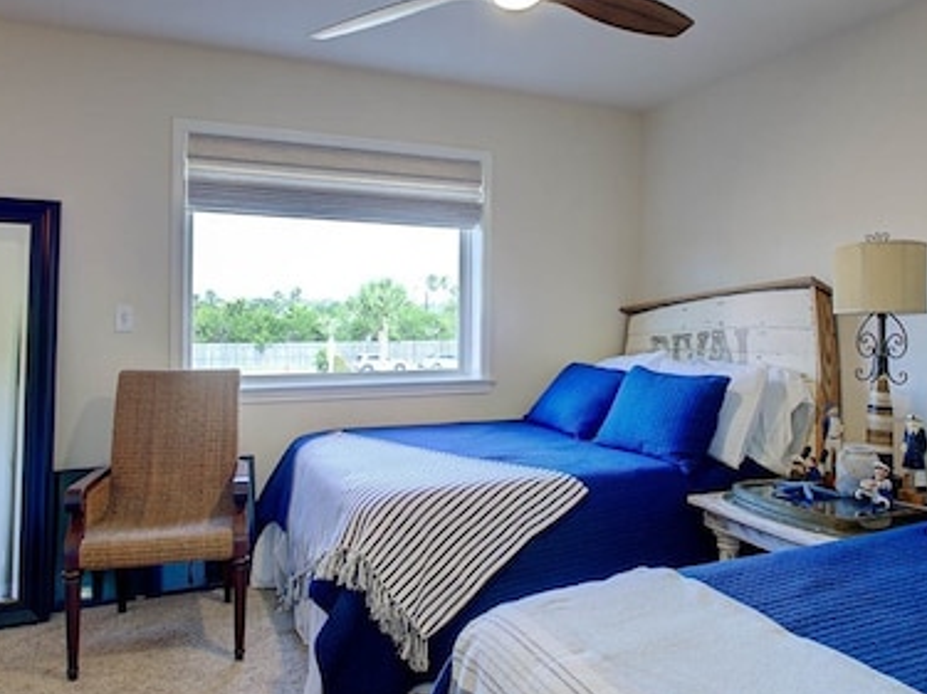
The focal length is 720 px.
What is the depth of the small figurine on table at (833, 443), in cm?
279.5
